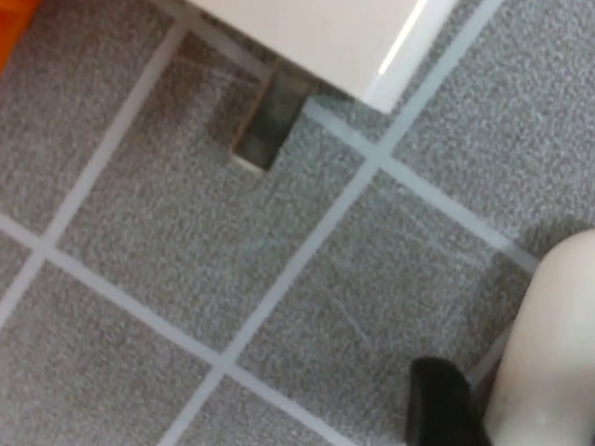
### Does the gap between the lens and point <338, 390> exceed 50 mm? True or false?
True.

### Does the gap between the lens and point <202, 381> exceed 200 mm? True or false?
False.

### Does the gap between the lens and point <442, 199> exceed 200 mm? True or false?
False.

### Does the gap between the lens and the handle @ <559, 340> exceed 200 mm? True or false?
False.

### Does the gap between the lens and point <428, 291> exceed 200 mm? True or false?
False.

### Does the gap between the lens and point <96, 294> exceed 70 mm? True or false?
True.

